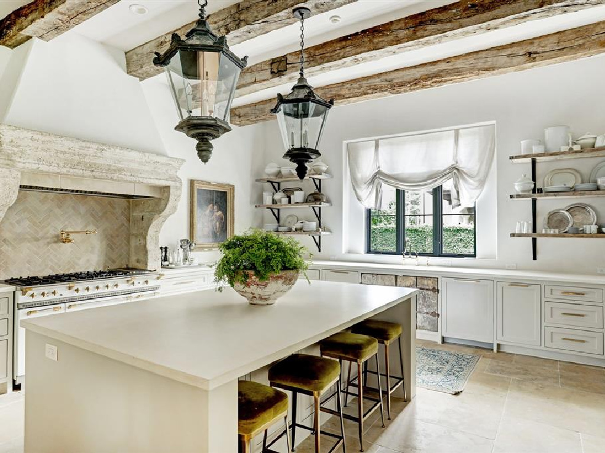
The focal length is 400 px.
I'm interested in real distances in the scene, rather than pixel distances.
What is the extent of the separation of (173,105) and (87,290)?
2.70 meters

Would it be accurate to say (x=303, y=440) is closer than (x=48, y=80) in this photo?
Yes

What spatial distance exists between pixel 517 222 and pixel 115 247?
184 inches

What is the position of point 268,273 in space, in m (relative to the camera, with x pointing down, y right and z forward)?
(0.26, -0.19, 2.26)

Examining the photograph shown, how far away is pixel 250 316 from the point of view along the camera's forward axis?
2132 mm

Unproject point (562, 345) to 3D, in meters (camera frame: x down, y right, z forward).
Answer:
(1.18, 2.58, 4.00)

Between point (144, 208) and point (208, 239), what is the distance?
1.12 m

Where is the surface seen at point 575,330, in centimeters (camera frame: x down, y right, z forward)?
(102, 266, 393)

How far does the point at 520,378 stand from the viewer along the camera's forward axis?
3626 mm

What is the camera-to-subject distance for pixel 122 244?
474 centimetres

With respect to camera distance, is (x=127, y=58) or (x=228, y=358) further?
(x=127, y=58)

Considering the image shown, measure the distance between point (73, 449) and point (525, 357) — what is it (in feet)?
13.7

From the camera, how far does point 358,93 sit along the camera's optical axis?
15.7ft

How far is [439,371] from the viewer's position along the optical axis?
380 centimetres

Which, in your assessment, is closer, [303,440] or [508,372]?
[303,440]

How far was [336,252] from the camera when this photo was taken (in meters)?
6.01

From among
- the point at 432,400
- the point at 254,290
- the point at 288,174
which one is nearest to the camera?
the point at 254,290

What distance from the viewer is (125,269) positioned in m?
4.66

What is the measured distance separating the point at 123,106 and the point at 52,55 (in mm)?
737

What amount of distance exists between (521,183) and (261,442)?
12.8 ft

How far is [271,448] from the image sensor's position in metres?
2.30

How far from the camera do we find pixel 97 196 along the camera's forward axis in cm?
447

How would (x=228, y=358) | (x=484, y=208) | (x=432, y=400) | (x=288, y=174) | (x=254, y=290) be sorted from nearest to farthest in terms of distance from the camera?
(x=228, y=358) < (x=254, y=290) < (x=432, y=400) < (x=484, y=208) < (x=288, y=174)
